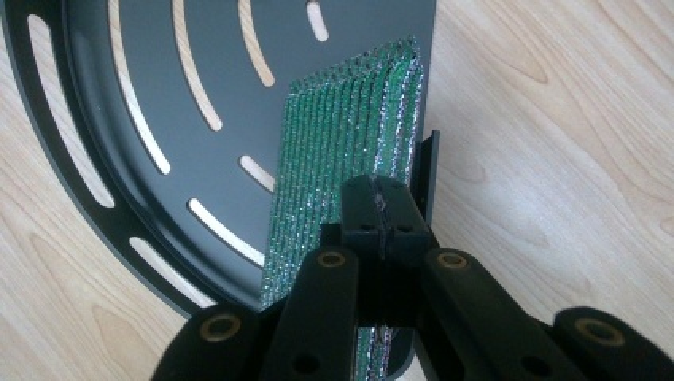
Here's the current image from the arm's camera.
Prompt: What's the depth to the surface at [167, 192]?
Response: approximately 20.4cm

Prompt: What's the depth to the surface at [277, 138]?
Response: approximately 20.1cm

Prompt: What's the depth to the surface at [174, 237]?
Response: approximately 20.3cm

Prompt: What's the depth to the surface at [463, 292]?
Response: approximately 6.2cm

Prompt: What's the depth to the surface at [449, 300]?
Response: approximately 6.1cm

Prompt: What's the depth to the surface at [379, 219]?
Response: approximately 8.4cm

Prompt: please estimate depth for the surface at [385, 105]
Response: approximately 11.4cm

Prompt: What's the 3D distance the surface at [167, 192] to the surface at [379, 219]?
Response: approximately 16.3cm

